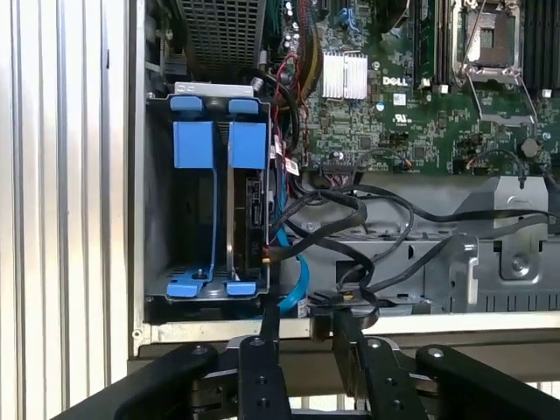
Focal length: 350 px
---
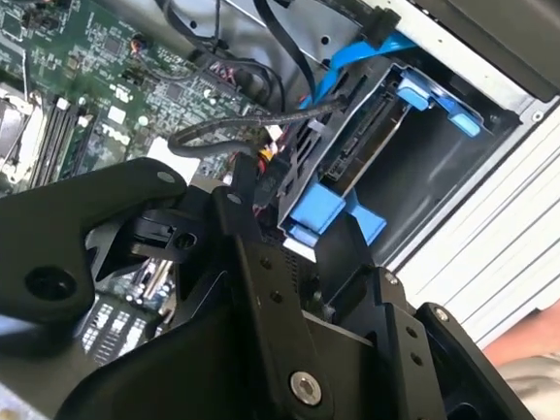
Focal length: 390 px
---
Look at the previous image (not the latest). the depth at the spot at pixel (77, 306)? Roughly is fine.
33 cm.
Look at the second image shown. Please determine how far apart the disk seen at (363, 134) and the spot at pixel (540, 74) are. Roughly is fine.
8 cm.
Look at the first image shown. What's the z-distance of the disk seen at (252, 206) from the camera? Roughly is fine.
20 cm.
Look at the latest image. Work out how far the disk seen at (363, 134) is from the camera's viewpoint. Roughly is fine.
21 cm.
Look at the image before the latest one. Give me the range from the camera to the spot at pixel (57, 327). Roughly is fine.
33 cm.
